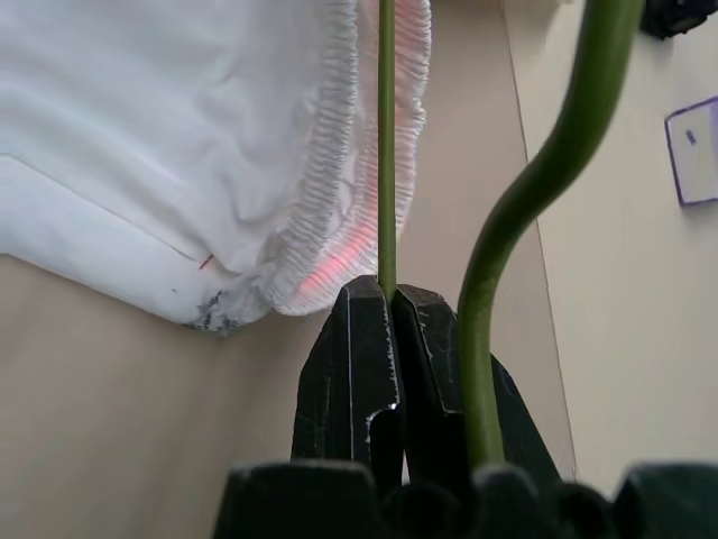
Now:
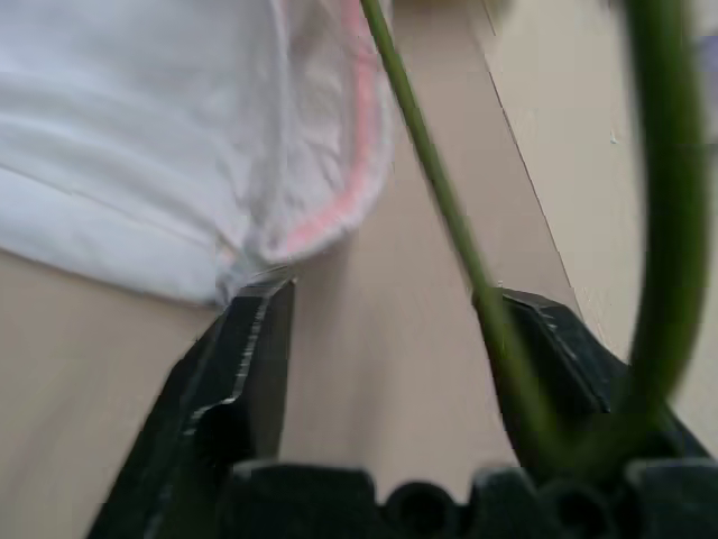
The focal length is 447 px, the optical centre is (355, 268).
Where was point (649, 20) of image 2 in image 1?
on the gripper
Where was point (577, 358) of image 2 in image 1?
on the gripper
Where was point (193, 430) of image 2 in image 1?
on the gripper
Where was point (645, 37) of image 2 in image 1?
on the gripper
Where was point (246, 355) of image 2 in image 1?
on the gripper
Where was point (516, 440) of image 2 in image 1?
on the gripper
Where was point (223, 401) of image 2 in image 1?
on the gripper
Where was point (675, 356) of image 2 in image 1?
on the gripper
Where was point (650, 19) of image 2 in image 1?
on the gripper
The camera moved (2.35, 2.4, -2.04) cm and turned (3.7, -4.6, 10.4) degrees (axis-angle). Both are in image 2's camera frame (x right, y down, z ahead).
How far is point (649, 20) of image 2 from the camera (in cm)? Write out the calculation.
Same point in image 1: it moves with the camera, so can't triangulate
Depth by eye ~ 5.9 cm
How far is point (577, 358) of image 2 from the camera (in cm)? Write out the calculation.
Same point in image 1: it moves with the camera, so can't triangulate
Depth by eye ~ 6.6 cm
